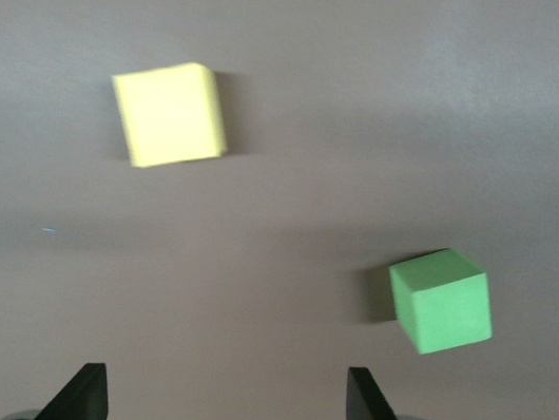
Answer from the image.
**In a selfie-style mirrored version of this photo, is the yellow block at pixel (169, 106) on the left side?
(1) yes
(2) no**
2

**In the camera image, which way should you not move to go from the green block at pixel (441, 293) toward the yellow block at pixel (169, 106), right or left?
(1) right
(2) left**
1

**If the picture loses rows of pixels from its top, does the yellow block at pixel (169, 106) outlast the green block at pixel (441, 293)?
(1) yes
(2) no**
2

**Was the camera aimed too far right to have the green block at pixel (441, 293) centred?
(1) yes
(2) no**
2

